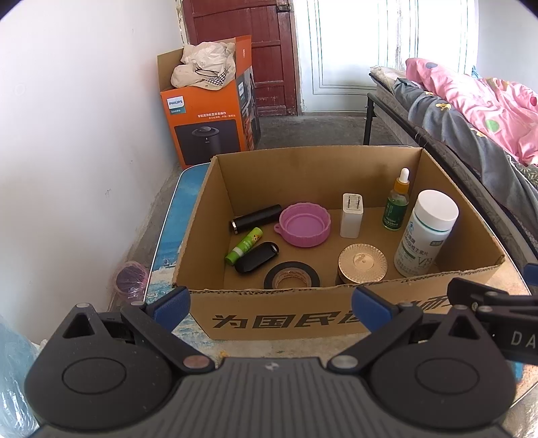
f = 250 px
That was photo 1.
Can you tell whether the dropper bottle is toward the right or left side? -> right
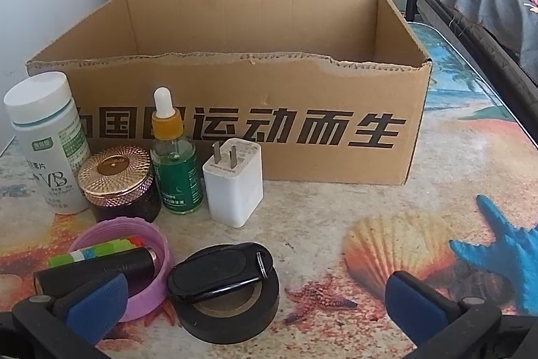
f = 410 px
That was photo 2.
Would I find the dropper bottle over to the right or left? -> left
